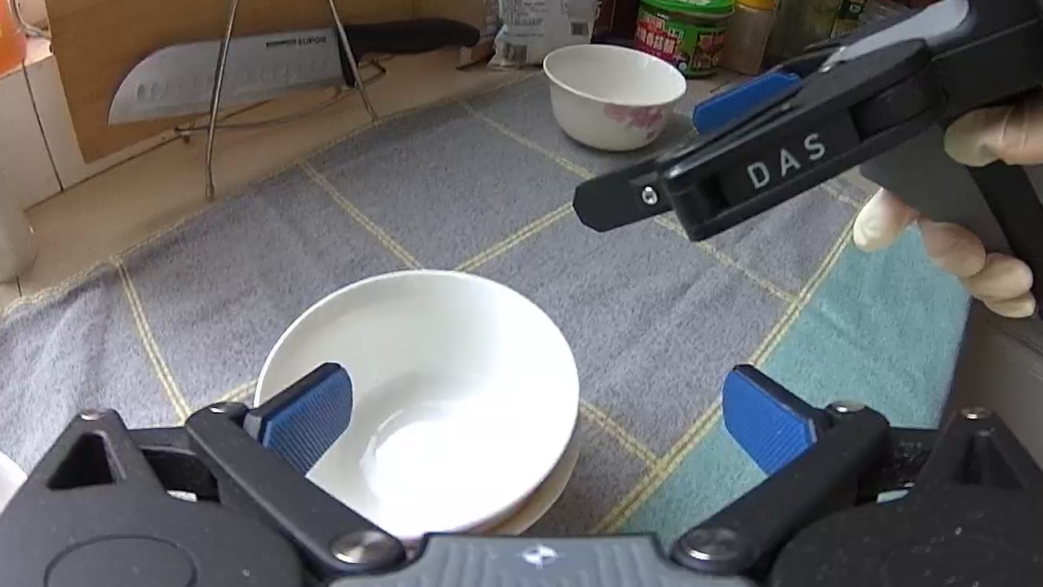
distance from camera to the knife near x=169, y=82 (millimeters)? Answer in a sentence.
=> The distance from the camera to the knife near x=169, y=82 is 327 mm.
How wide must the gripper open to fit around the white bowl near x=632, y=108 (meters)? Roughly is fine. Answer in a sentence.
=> To grasp the white bowl near x=632, y=108, the gripper must open about 0.09 m.
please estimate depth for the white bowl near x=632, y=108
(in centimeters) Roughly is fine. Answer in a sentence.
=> Looking through the camera, the white bowl near x=632, y=108 is about 41 cm away.
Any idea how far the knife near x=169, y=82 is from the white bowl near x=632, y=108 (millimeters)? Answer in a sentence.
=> The segment joining the knife near x=169, y=82 and the white bowl near x=632, y=108 has a length of 316 mm.
